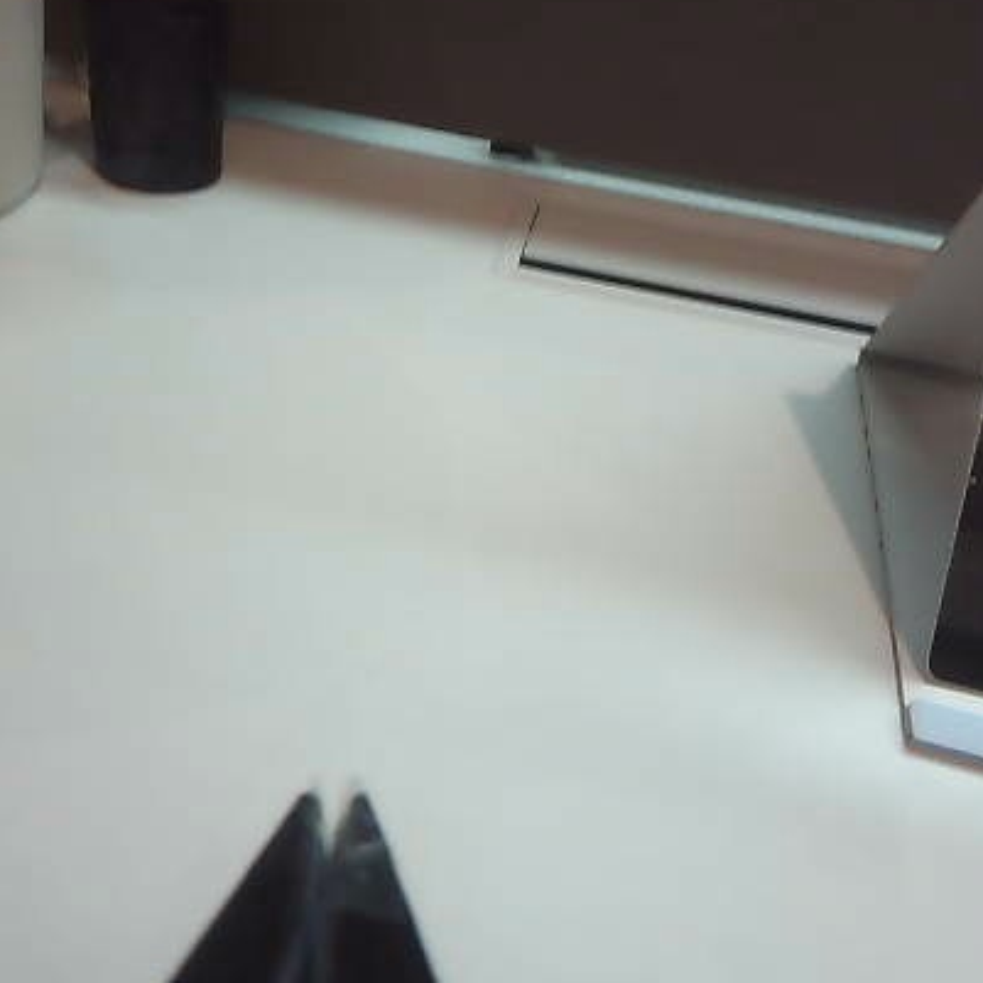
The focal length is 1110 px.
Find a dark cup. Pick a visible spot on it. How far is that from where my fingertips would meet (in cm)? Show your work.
Where the fingertips would meet: pixel (336, 843), depth ≈ 9.5 cm
Dark cup: pixel (155, 37), depth ≈ 60.1 cm
Forward = object depth - fingertip depth = 60.1 - 9.5 = 50.6 cm
Right of the fingertips ≈ -14.6 cm
Down from the fingertips ≈ -23.2 cm
Distance = √(forward² + right² + down²) = √(50.6² + (-14.6)² + (-23.2)²) = 57.5 cm
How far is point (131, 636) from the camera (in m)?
0.356
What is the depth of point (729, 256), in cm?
66.3
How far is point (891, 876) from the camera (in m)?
0.312
